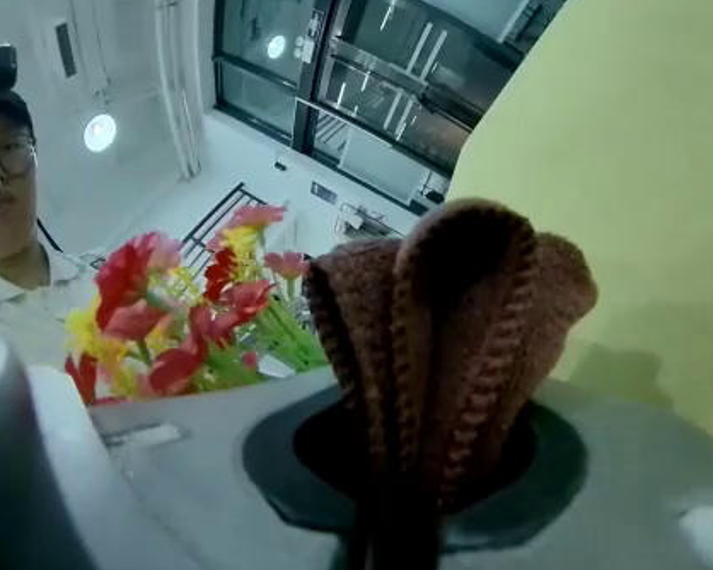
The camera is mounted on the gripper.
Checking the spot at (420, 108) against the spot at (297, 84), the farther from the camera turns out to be the spot at (297, 84).
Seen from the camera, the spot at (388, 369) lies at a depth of 0.08 m.
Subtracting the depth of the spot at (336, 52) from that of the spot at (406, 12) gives -0.66 m.
